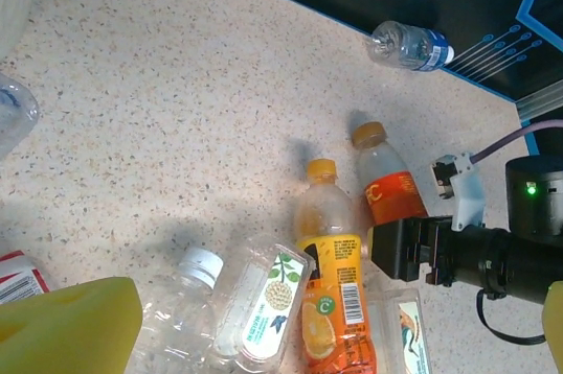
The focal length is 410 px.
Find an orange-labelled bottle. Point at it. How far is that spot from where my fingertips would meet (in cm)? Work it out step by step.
Where the fingertips would meet: pixel (340, 300), depth ≈ 9.3 cm
Orange-labelled bottle: pixel (391, 193), depth ≈ 44.4 cm
Forward = object depth - fingertip depth = 44.4 - 9.3 = 35.1 cm
Right of the fingertips ≈ 6.1 cm
Down from the fingertips ≈ 1.2 cm
Distance = sqrt(forward^2 + right^2 + down^2) = sqrt(35.1^2 + 6.1^2 + 1.2^2) = 35.6 cm
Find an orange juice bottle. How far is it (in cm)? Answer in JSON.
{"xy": [336, 321], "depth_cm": 34.1}
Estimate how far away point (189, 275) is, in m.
0.29
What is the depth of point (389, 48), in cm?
58.3
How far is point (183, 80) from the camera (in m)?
0.39
